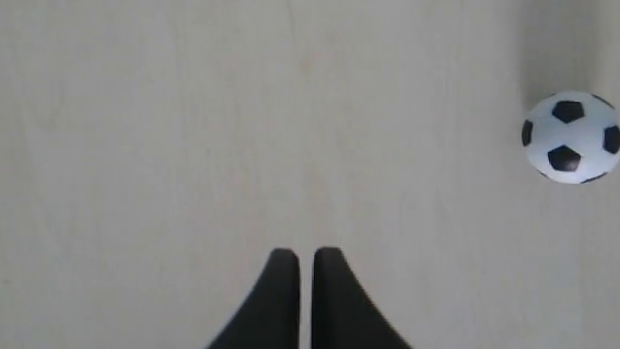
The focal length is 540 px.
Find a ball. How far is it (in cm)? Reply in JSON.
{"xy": [570, 134], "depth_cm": 19.6}
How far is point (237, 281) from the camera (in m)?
0.253
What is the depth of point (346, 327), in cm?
8.4
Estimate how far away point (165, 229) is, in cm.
25.7
